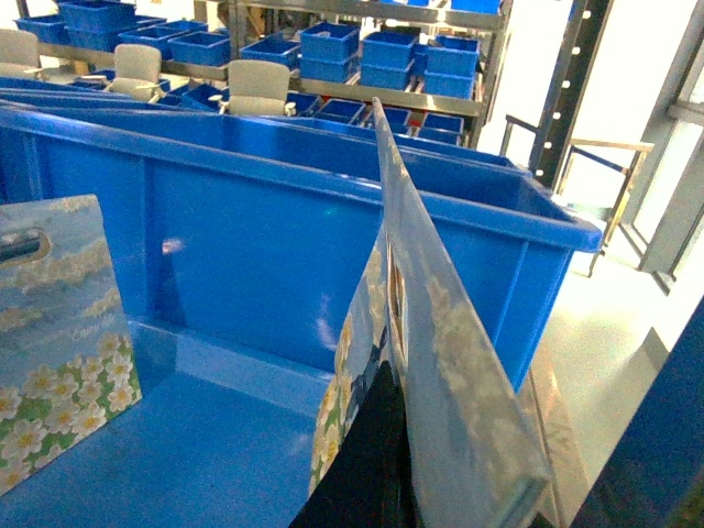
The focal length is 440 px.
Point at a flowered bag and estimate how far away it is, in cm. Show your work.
Location: (67, 373)
Edge pixels: (70, 198), (70, 447)
Span in the image = 447 - 198 = 249 px
Real span ~ 15.7 cm
Distance = focal length * real span / span in the image = 440 * 15.7 / 249 = 27.7 cm
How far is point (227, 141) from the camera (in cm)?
69.4
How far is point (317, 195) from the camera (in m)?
0.311
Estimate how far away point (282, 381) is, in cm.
35.0
